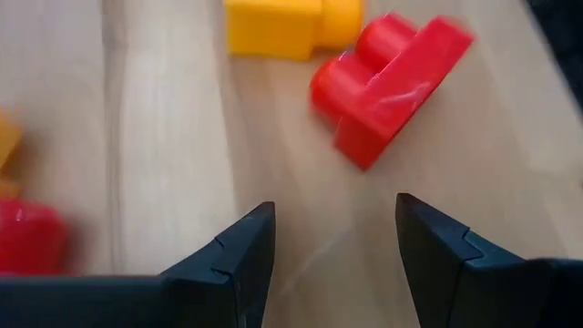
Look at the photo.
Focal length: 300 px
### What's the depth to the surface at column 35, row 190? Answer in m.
0.11 m

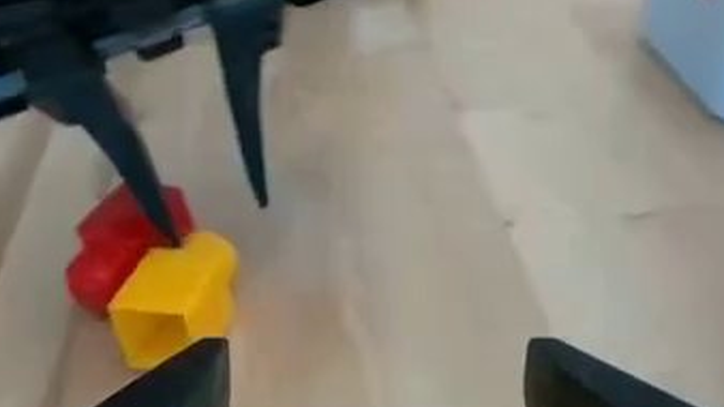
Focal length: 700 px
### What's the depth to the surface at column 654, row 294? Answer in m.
0.27 m

